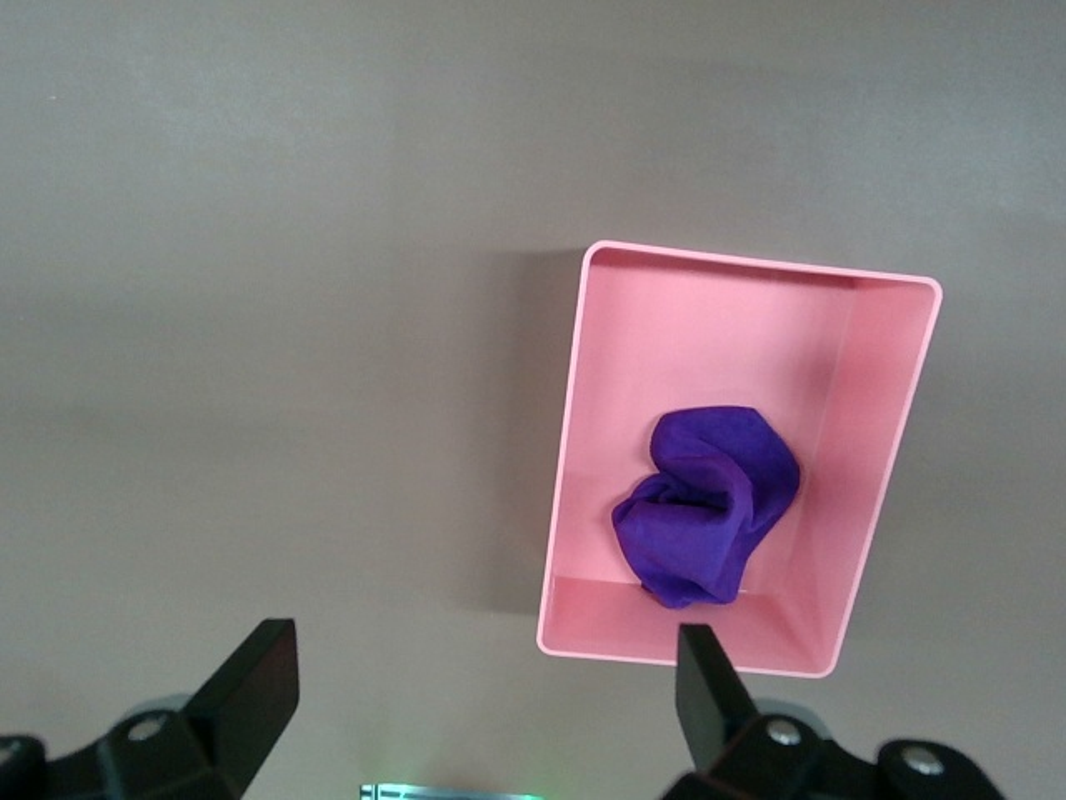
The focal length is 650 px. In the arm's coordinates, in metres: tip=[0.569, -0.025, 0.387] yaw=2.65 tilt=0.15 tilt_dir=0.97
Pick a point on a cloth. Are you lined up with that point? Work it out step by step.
Cloth: pixel (707, 499)
Going straight down, the gripper lands at: (527, 350)
Error right in the picture: about 0.150 m
Error up in the picture: about -0.124 m
Picture right, in the arm's axes = (cos(yaw), sin(yaw)) = (cos(2.65), sin(2.65)) = (-0.882, 0.472)
Picture up, in the arm's axes = (-sin(yaw), cos(yaw)) = (-0.472, -0.882)
Move = error right * picture right + error up * picture up = 0.150 * (-0.882, 0.472) + (-0.124) * (-0.472, -0.882) = (-0.074, 0.180) m
Target = tip + move = (0.569, -0.025) + (-0.074, 0.180) = (0.495, 0.155) m
Length of the move = sqrt((-0.074)^2 + 0.180^2) = 0.195 m
Lined up (within 0.02 m)? 0.195 >= 0.02, so no
